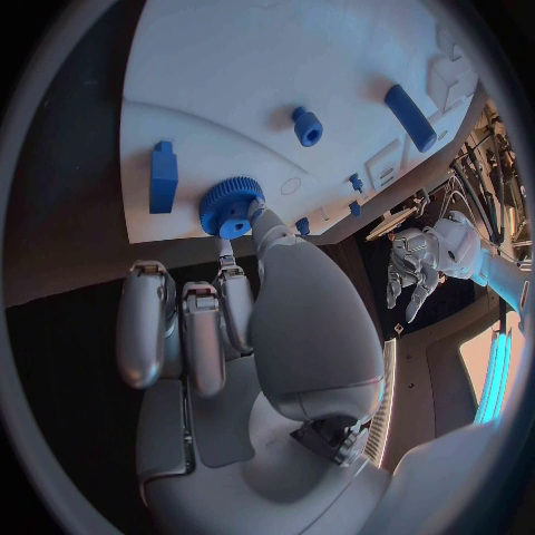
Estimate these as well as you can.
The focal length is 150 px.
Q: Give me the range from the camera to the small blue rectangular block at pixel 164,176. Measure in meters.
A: That's 0.053 meters.
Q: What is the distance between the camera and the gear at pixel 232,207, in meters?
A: Approximately 0.110 meters.
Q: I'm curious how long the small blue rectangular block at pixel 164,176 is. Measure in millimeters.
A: I'd put the small blue rectangular block at pixel 164,176 at 31 millimeters.
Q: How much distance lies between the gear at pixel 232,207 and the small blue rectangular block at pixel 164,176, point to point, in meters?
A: My estimate is 0.061 meters.
